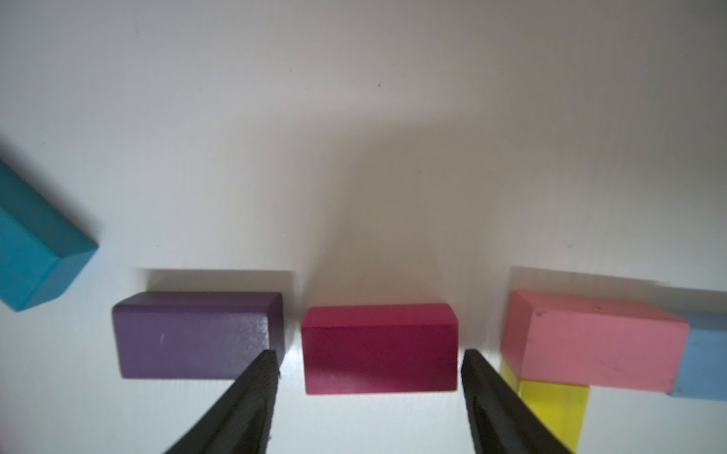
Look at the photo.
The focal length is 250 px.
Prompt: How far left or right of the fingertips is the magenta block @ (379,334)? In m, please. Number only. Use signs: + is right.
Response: 0.005

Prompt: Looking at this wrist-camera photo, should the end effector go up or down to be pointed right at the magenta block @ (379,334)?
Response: up

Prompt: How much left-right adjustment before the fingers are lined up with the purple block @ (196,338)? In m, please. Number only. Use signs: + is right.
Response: -0.065

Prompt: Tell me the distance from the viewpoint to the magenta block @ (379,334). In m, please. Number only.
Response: 0.094

